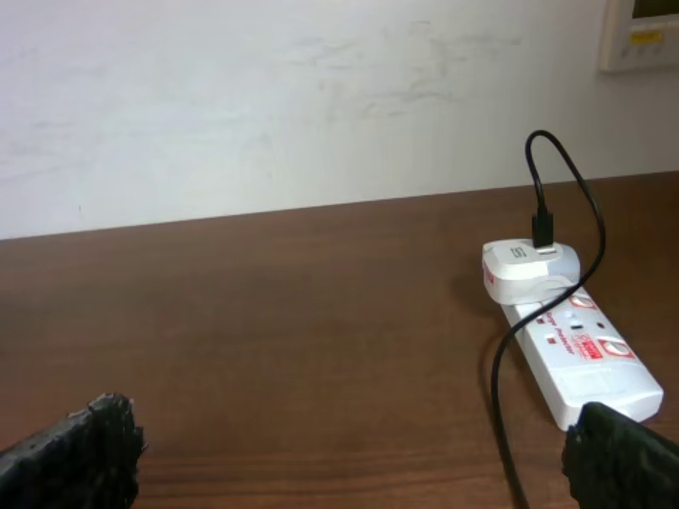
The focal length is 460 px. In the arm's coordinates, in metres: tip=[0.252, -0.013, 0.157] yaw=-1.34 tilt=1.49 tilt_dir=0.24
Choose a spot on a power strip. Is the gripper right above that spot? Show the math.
Power strip: pixel (586, 366)
Spot straight below the gripper: below the image
Gap right in the image ~ 0.130 m
Gap up in the image ~ 0.155 m
Image right, in the arm's axes = (cos(yaw), sin(yaw)) = (cos(-1.34), sin(-1.34)) = (0.229, -0.973)
Image up, in the arm's axes = (-sin(yaw), cos(yaw)) = (0.973, 0.229)
Move = gap right * image right + gap up * image up = 0.130 * (0.229, -0.973) + 0.155 * (0.973, 0.229) = (0.181, -0.091) m
Goal = tip + move = (0.252, -0.013) + (0.181, -0.091) = (0.433, -0.104) m
Length of the move = sqrt(0.181**2 + (-0.091)**2) = 0.203 m
Lined up (within 0.02 m)? 0.203 >= 0.02, so no
